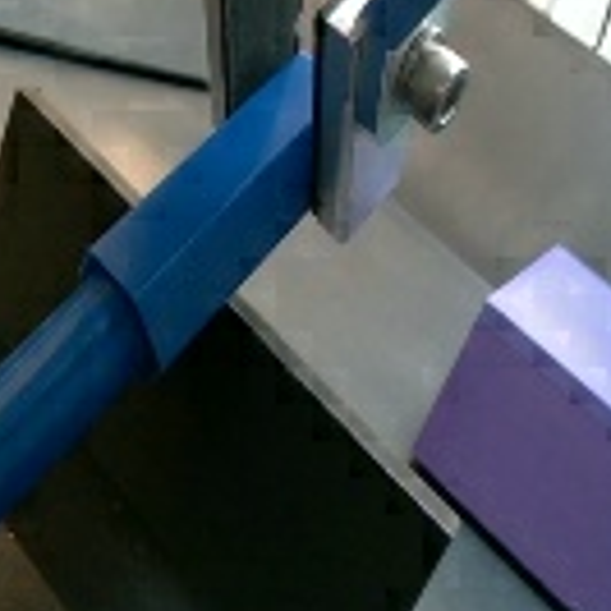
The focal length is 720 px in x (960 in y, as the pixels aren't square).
How long would a straight line from the surface at 163,236 to the surface at 424,351 be? A rough figure will do. Don't use digits.
two hundred fifty millimetres
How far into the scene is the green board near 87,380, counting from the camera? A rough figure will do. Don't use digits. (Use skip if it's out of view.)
skip
Do you have the fixture in sight?
yep
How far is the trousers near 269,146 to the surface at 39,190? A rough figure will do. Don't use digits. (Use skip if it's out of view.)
skip
The surface at 213,424 — depth? A rough figure will do. Don't use digits.
one hundred forty-two millimetres
